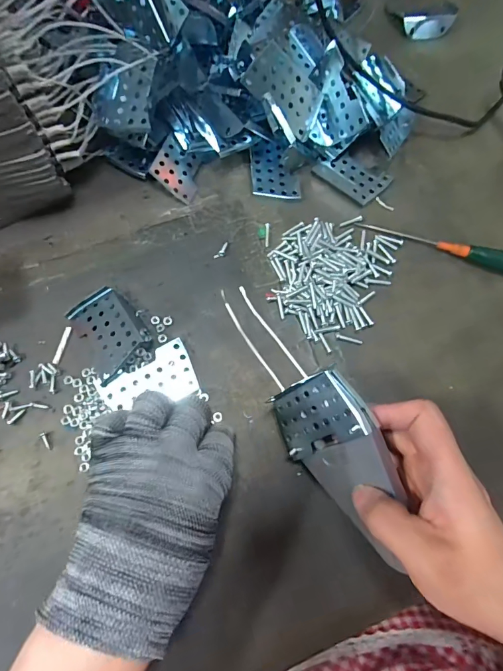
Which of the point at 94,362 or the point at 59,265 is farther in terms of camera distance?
the point at 59,265

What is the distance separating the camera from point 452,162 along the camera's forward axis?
375mm

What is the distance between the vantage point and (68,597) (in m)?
0.19

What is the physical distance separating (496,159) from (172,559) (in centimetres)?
44.7

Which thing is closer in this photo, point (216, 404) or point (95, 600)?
point (95, 600)

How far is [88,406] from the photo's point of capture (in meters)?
0.29

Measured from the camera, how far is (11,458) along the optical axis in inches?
11.22

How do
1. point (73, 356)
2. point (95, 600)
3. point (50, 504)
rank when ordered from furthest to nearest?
point (73, 356)
point (50, 504)
point (95, 600)

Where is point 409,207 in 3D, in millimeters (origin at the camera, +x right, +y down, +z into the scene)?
(146, -118, 359)

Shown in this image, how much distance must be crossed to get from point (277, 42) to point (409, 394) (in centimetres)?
33.4

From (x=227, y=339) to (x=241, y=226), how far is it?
10.6 cm

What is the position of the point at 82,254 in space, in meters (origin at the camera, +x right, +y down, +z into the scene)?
(-0.146, -0.070, 0.335)

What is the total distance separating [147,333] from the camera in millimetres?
313

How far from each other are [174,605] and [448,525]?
0.487ft

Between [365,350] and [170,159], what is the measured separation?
243mm

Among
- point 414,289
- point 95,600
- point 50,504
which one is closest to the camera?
point 95,600

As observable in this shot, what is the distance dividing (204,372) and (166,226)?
0.14 m

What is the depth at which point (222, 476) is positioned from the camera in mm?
221

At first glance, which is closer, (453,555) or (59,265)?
(453,555)

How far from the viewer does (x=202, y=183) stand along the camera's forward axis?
1.190 feet

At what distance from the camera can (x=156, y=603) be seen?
0.629 feet

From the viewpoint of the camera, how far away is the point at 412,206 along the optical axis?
1.175 ft

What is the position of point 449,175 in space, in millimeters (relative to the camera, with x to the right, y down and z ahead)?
(184, -149, 362)
